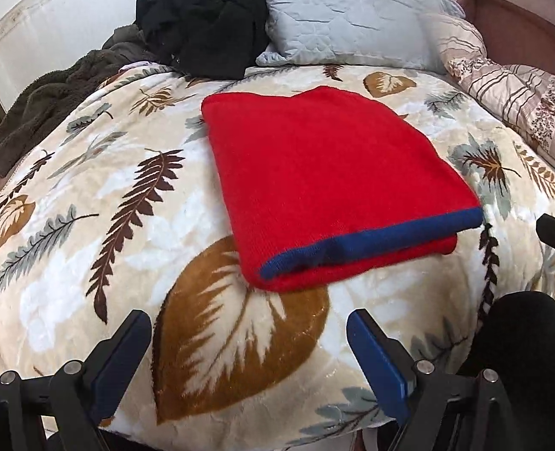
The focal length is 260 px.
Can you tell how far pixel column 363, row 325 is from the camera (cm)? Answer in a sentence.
Seen from the camera, pixel column 363, row 325 lies at a depth of 9.4 centimeters.
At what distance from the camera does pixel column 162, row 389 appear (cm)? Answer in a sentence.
The range from the camera to pixel column 162, row 389 is 13.8 centimeters.
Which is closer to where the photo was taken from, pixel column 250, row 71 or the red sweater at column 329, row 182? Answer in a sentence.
Between pixel column 250, row 71 and the red sweater at column 329, row 182, the one more in the foreground is the red sweater at column 329, row 182.
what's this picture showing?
A gripper's view of a folded red knit item with a blue band, lying on a bed with leaf-print bedding.
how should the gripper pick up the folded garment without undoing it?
Slide one finger under the folded edge, pinch all the layers together and lift slowly.
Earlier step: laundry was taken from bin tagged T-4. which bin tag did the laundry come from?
T-4
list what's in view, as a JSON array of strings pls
["folded red cloth item with blue edge", "leaf-print bedding", "light grey pillow", "patterned fabric at right", "black fabric", "dark grey fabric", "gripper fingers"]
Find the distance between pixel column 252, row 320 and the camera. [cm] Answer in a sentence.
The photo places pixel column 252, row 320 at a depth of 16.4 centimeters.
